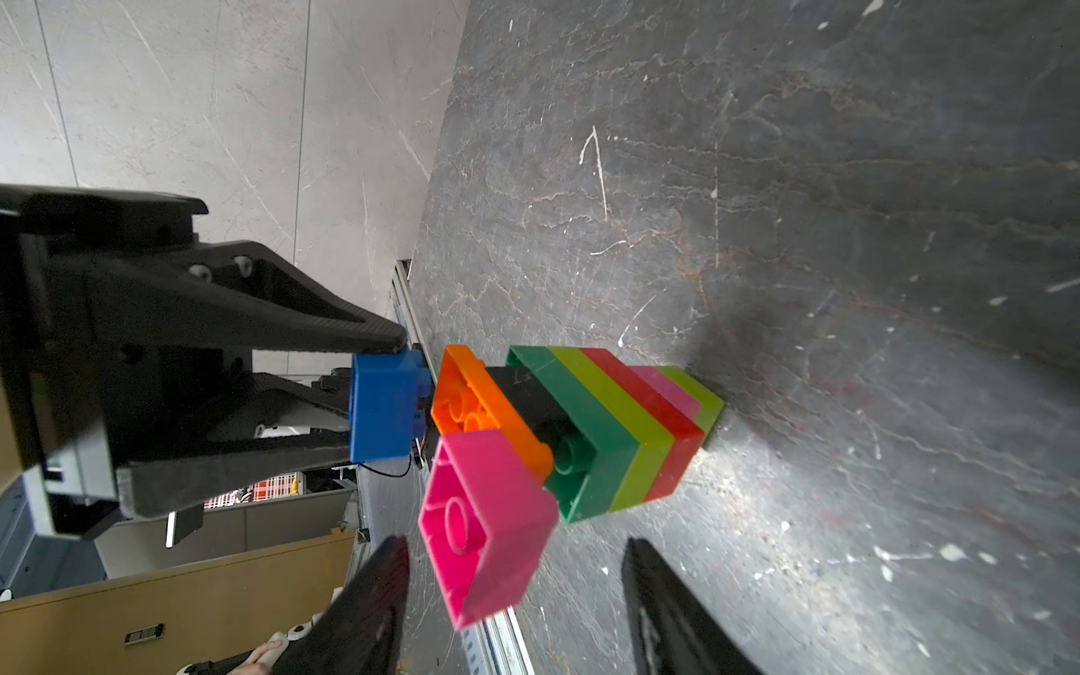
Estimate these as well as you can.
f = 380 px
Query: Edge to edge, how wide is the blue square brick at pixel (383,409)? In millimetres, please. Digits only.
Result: 23
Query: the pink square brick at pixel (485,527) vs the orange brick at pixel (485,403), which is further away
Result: orange brick
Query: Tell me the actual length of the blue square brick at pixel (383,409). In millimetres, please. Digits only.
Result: 34
